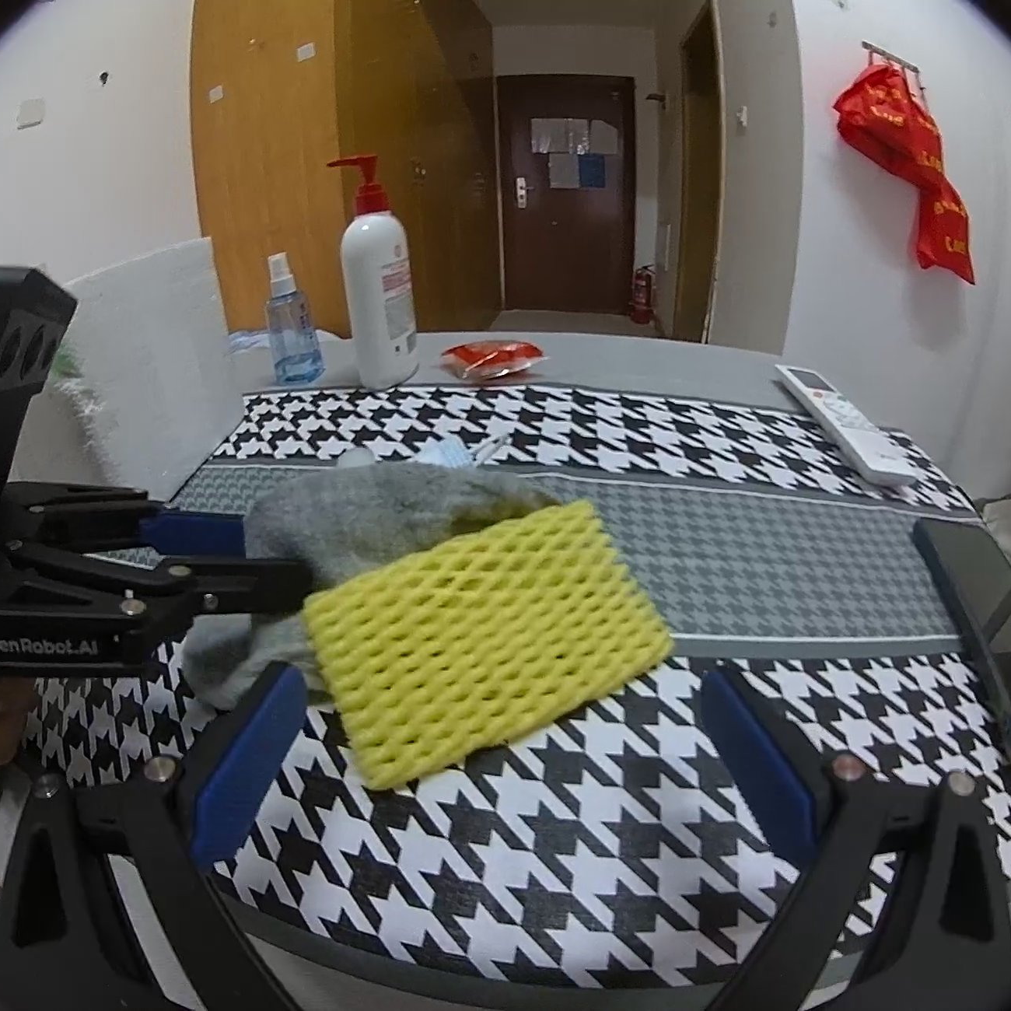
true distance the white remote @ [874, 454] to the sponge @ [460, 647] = 29.5 cm
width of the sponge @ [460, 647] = 6.9 cm
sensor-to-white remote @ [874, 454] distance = 24.5 cm
